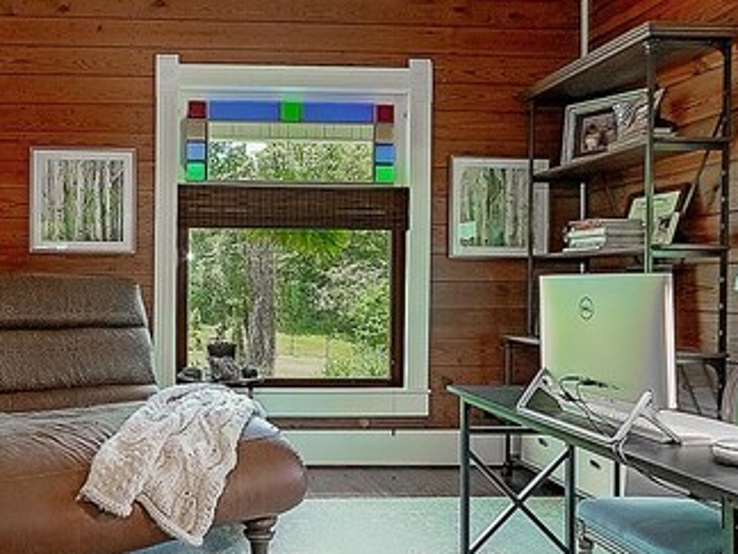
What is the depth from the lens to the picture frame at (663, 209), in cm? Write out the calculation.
Opposite edges: (627, 208), (688, 208)
True span across the line of sight: about 26.5 cm
Span in the image = 688 - 627 = 61 px
Focal length: about 820 px
Distance = focal length * true span / span in the image = 820 * 26.5 / 61 = 356.2 cm
